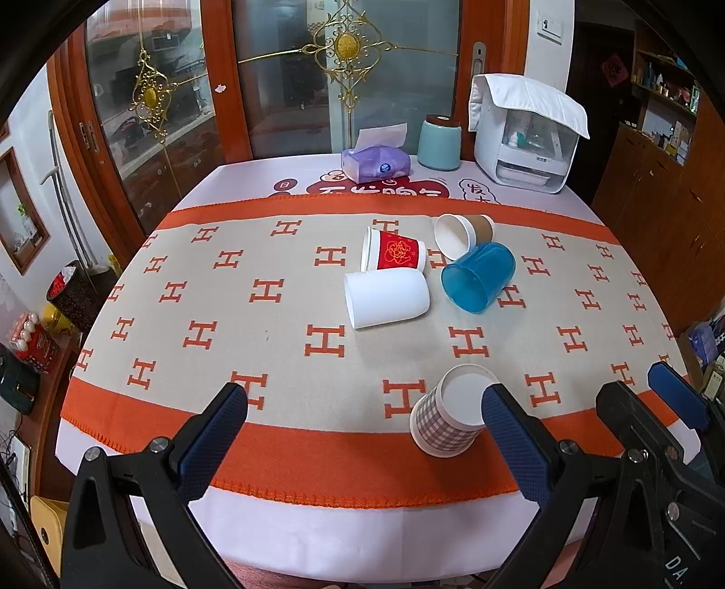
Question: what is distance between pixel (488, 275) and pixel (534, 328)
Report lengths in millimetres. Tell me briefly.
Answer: Best guess: 107 millimetres.

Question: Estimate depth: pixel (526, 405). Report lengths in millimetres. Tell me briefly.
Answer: 264 millimetres from the camera.

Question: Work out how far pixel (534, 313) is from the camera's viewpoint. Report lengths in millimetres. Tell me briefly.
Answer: The camera is 346 millimetres from pixel (534, 313).

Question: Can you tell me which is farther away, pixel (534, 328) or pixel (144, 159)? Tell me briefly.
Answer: Farther: pixel (144, 159)

